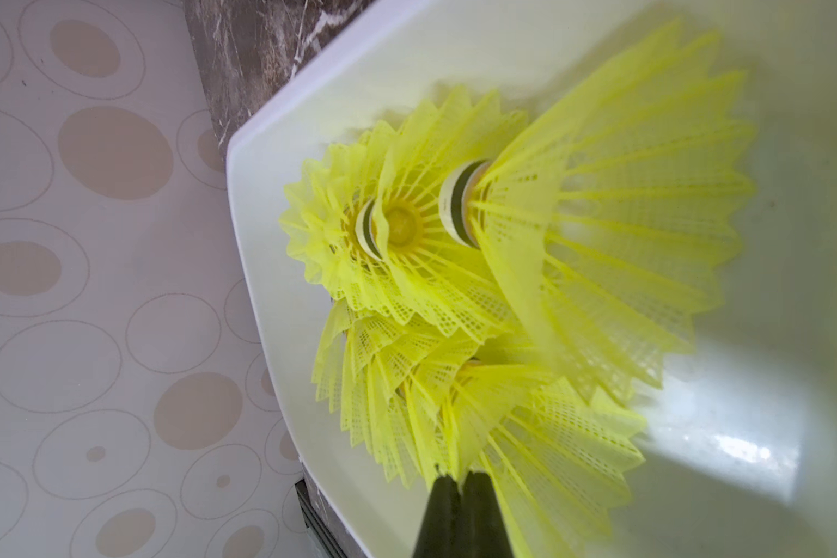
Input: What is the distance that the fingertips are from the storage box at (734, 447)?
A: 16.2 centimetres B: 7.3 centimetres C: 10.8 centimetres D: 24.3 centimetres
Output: B
